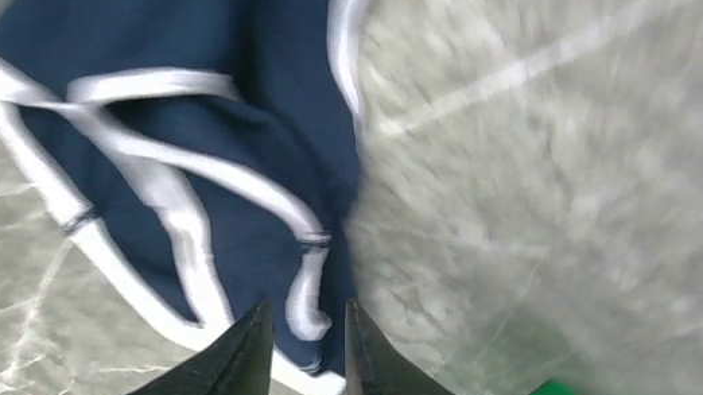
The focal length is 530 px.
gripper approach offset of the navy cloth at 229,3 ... 12 centimetres.
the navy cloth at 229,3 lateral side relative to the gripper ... Left.
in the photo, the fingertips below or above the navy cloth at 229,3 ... Below.
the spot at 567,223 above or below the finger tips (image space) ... Above.
